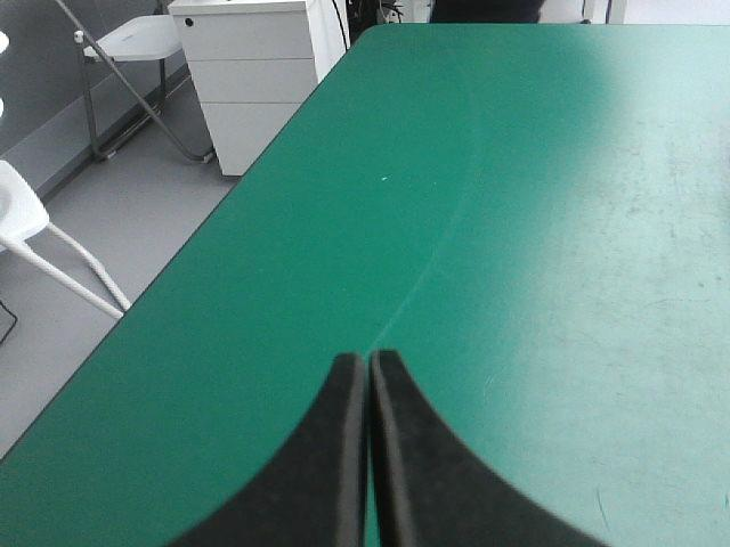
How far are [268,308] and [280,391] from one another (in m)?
0.069

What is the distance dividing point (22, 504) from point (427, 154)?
1.246 feet

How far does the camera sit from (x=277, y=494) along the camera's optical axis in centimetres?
6.9

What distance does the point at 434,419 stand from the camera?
0.289ft

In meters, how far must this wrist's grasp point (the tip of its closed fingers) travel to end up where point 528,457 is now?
0.196

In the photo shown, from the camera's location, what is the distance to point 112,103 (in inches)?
95.33

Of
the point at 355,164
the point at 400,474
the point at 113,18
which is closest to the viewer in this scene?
the point at 400,474

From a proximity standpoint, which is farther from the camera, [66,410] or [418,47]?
[418,47]

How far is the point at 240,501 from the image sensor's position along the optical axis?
0.068 m

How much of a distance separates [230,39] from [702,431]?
5.189 ft

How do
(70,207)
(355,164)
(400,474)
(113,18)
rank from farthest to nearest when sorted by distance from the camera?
(113,18) → (70,207) → (355,164) → (400,474)

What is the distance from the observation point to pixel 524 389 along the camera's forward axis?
1.018 feet

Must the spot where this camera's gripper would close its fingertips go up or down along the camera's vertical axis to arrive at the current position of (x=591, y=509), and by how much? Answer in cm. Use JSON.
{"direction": "down", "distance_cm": 8.9}

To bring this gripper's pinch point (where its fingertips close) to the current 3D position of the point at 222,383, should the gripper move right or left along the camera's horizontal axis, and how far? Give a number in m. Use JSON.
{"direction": "left", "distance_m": 0.083}

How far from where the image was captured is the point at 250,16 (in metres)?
1.544

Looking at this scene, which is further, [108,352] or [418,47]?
[418,47]

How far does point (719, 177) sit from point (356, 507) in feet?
1.514

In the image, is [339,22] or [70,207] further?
[70,207]

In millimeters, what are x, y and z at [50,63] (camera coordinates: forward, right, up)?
(2128, -1156, 682)

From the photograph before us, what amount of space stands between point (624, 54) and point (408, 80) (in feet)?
0.751

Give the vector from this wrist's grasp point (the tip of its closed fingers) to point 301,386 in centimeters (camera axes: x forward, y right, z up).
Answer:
(20.8, -3.6, -5.1)

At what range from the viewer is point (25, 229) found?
1185 millimetres

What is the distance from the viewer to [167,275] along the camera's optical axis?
0.418 meters

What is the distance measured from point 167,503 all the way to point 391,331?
0.505 ft

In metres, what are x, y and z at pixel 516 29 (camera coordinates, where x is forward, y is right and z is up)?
(0.690, 0.189, 0.263)

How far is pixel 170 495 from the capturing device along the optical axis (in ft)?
0.943

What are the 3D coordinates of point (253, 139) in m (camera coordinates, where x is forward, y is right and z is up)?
(1.855, -0.351, 0.349)
